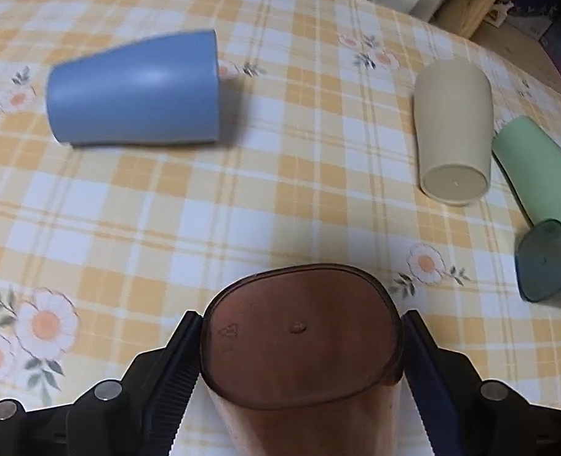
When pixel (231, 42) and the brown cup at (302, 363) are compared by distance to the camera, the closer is the brown cup at (302, 363).
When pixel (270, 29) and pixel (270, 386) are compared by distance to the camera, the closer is pixel (270, 386).
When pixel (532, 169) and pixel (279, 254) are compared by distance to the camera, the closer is pixel (279, 254).
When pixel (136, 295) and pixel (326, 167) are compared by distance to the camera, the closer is pixel (136, 295).
